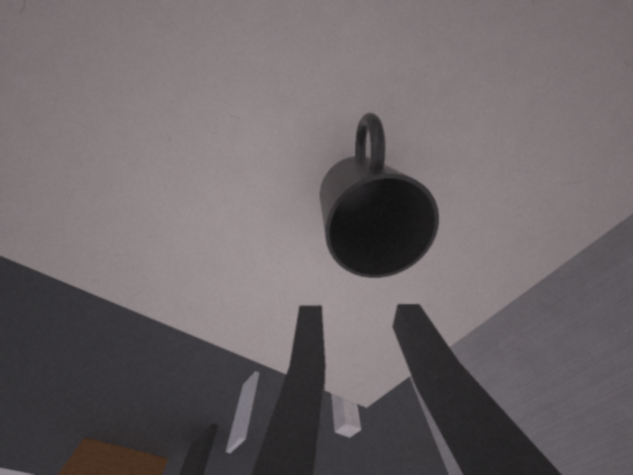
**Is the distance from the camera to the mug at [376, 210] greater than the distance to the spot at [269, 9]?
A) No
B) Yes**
B

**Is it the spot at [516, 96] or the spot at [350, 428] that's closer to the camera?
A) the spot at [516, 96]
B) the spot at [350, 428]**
A

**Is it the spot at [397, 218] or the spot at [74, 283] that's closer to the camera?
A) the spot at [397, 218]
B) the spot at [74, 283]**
A

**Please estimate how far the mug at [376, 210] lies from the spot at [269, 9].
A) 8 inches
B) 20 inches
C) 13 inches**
A

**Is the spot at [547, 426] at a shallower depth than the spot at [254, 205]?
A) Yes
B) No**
B

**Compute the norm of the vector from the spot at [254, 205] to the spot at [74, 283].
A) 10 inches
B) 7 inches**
A

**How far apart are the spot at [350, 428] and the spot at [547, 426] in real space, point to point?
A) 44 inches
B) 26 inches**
A

